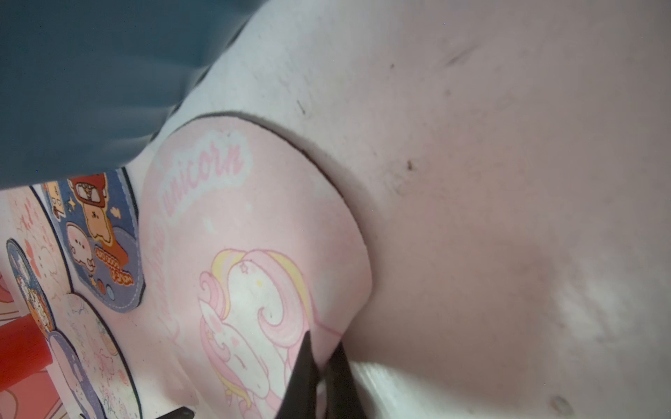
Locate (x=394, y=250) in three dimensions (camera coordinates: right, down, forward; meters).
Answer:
(0.023, 0.013, 0.076)

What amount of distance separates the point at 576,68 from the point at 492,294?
0.05 m

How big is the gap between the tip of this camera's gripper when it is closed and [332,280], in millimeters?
29

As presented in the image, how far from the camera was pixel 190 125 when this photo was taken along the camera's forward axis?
0.10m

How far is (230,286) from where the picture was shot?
117 millimetres

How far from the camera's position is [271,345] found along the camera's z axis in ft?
0.36

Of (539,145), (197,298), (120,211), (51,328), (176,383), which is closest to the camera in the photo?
(539,145)

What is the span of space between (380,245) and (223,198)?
7.0 cm

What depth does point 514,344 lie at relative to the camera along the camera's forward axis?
0.212 feet

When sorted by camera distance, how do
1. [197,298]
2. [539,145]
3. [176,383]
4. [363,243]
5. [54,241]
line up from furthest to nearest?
[54,241] → [176,383] → [197,298] → [363,243] → [539,145]

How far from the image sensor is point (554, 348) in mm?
60

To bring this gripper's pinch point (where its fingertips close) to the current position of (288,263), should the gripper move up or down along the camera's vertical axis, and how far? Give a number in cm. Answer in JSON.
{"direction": "up", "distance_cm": 3.0}

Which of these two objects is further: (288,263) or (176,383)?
(176,383)

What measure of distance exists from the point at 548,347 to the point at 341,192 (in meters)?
0.07

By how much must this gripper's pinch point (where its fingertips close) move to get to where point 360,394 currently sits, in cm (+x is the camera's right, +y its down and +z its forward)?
(1.4, 2.0, 0.1)

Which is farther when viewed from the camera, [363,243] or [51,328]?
[51,328]

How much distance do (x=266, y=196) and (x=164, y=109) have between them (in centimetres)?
6.1

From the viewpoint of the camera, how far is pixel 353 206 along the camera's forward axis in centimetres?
7.9

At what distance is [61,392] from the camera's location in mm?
517

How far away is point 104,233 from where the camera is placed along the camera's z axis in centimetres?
18.9

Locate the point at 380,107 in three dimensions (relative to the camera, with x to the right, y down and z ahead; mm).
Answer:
(16, -27, 68)

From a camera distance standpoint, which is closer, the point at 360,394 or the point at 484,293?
the point at 484,293

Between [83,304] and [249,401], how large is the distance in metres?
0.27

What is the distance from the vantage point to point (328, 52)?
0.07 m

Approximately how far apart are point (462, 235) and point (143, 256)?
187mm

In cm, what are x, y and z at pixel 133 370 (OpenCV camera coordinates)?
(-19.1, 15.2, 23.5)

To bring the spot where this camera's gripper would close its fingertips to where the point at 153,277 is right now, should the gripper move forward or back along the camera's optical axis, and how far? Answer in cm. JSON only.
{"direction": "forward", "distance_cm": 6.2}
